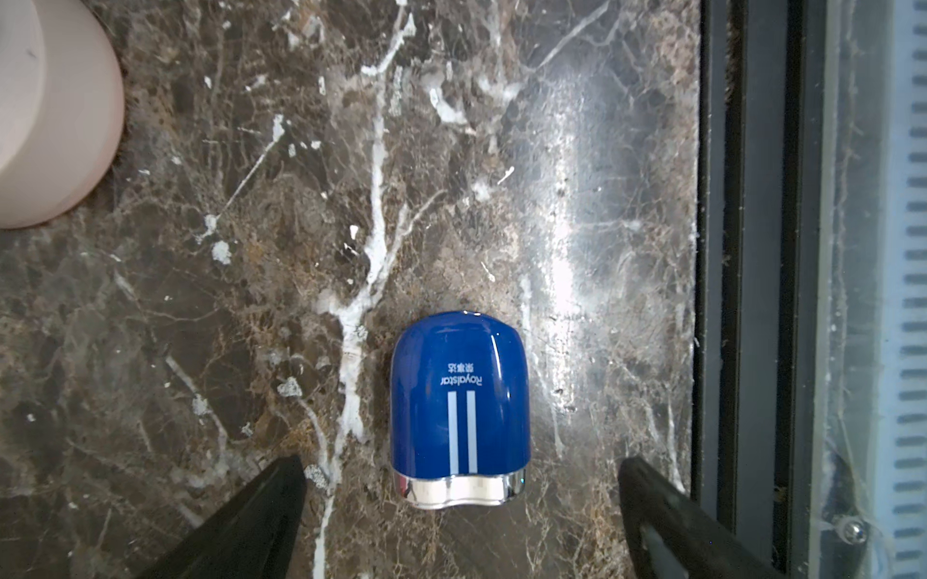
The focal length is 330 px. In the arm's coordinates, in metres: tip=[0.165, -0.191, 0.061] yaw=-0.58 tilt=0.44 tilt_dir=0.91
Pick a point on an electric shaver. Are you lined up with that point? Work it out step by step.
Electric shaver: pixel (458, 395)
Spot straight below the gripper: (458, 434)
Error right in the image ≈ 0.001 m
Error up in the image ≈ 0.014 m
Image right, in the arm's axes = (cos(yaw), sin(yaw)) = (cos(-0.58), sin(-0.58)) = (0.836, -0.548)
Image up, in the arm's axes = (-sin(yaw), cos(yaw)) = (0.548, 0.836)
Move = error right × image right + error up × image up = 0.001 × (0.836, -0.548) + 0.014 × (0.548, 0.836) = (0.009, 0.011) m
Target = tip + move = (0.165, -0.191) + (0.009, 0.011) = (0.174, -0.180) m
Distance to move = √(0.009² + 0.011²) = 0.014 m
Lined up (within 0.02 m)? 0.014 < 0.02, so yes
